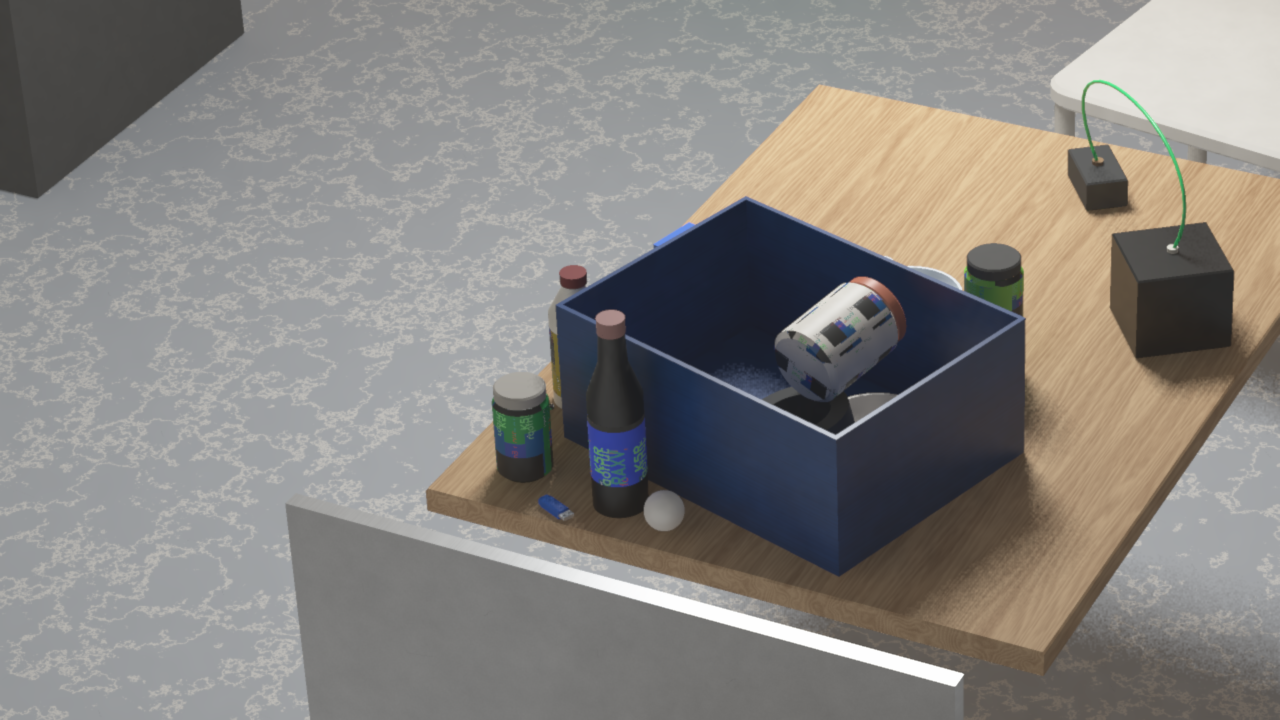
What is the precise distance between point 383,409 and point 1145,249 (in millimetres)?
1492

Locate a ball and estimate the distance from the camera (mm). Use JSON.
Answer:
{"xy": [664, 510], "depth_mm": 3957}

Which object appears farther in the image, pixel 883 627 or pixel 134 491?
pixel 134 491

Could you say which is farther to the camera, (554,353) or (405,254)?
(405,254)

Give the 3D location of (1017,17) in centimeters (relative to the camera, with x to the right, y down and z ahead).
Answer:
(62.6, -56.8, 629.6)

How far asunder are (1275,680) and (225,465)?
4.885 ft

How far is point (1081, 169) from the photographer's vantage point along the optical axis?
4507 millimetres

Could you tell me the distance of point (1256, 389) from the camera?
532.2 centimetres

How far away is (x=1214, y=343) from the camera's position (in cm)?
422.8

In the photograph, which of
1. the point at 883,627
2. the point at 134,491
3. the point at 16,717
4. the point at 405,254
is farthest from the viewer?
the point at 405,254

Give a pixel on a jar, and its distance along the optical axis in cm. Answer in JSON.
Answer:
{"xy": [840, 339], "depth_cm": 397.2}

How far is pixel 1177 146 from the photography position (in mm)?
5909

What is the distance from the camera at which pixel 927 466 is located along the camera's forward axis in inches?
155.49

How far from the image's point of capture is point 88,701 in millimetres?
4836

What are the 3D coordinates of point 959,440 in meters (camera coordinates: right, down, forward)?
(0.335, 0.084, 3.977)

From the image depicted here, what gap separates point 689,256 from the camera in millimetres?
4183

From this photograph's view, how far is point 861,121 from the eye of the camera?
470.8cm

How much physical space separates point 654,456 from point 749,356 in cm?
26.6

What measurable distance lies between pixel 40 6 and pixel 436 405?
38.49 inches
